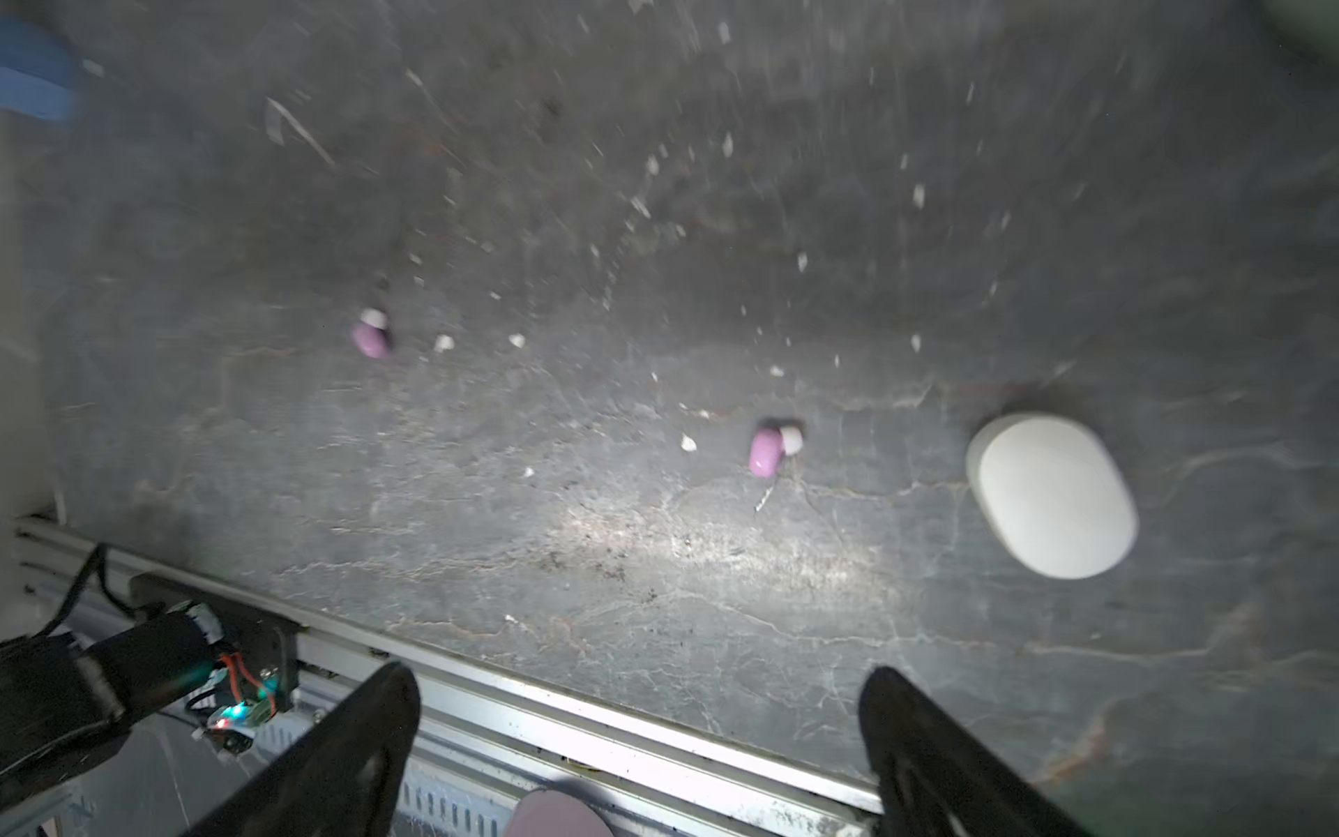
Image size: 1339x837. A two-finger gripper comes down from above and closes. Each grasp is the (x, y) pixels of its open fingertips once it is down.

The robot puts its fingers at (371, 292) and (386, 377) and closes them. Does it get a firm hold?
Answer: Yes

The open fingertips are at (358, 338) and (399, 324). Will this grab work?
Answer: Yes

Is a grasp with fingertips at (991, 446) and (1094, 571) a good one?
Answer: No

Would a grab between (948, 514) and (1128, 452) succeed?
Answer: Yes

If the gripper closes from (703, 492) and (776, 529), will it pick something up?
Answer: No

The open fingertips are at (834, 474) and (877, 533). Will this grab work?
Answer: No

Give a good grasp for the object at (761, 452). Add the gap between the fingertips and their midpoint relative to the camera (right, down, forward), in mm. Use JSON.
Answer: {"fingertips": [[745, 412], [801, 476]], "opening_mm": 39, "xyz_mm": [63, 11, 227]}

